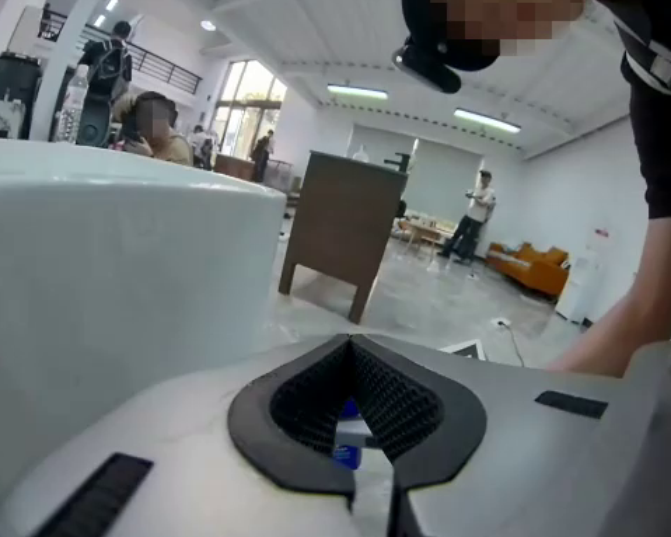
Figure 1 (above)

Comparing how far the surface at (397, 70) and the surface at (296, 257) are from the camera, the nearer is the surface at (296, 257).
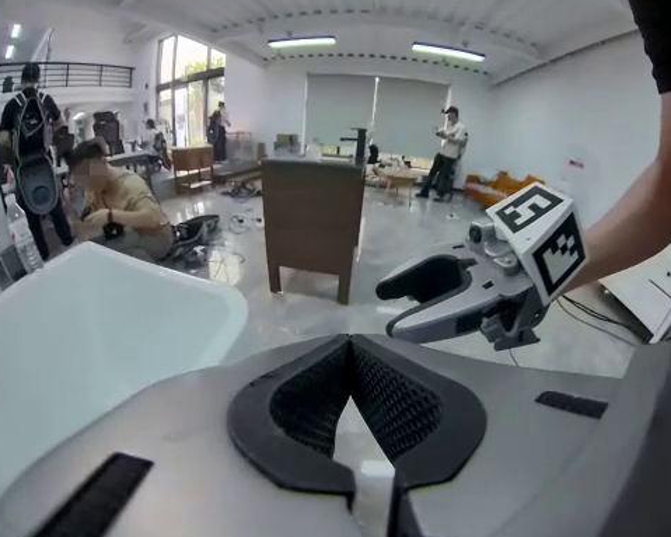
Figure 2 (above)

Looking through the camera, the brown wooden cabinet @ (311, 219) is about 39.4 inches away.
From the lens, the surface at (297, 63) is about 138.9 inches away.
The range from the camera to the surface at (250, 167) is 162.2 inches.
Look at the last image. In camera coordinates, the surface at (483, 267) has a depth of 6.9 inches.
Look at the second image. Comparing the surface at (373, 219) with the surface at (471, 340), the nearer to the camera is the surface at (471, 340).
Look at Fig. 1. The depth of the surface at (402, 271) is 94.3 inches.
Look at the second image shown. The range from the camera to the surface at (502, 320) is 6.0 inches.
